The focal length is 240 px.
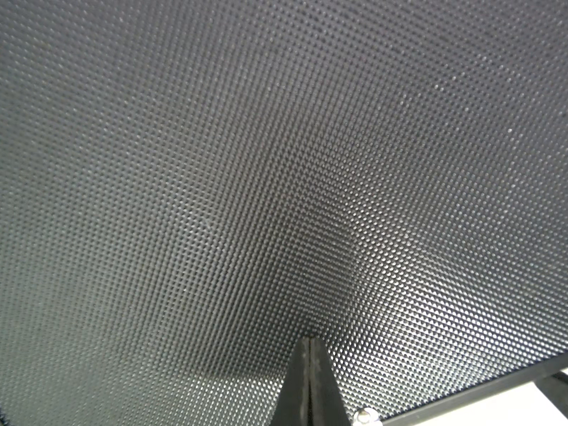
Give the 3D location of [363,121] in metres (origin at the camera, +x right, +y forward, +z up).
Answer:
(0.027, 0.080, 0.029)

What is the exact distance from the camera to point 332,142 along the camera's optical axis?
3.22 inches

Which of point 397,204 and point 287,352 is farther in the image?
point 287,352

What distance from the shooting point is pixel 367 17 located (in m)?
0.07

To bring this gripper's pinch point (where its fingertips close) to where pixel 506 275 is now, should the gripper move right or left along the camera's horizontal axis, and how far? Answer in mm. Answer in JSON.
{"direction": "right", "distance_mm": 83}

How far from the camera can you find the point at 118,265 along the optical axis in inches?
3.87

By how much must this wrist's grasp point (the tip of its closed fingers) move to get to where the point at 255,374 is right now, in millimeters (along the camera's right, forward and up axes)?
(-20, 25, -25)

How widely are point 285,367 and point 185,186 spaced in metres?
0.09

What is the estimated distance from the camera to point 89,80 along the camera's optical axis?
0.283 feet

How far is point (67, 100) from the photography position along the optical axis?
0.288ft

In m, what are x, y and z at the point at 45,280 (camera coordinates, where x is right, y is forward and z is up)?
(-0.094, 0.100, -0.025)

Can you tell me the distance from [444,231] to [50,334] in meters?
0.17

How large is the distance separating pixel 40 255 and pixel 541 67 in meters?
0.19

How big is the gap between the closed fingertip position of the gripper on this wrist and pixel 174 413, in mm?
78

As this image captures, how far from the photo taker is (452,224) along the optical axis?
0.285 feet

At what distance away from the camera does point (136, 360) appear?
110mm

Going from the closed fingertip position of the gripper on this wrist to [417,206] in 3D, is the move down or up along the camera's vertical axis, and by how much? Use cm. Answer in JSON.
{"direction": "up", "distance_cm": 5.3}

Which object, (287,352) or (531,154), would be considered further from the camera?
(287,352)

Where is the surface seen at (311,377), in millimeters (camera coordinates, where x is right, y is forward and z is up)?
(8, 70, -46)

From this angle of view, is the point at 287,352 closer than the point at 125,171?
No

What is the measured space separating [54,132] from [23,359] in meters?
0.09

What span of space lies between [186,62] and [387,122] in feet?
0.23

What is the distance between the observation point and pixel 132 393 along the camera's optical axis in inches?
4.53

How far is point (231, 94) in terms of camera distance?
0.08m

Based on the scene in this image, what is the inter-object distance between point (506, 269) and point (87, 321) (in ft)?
0.57
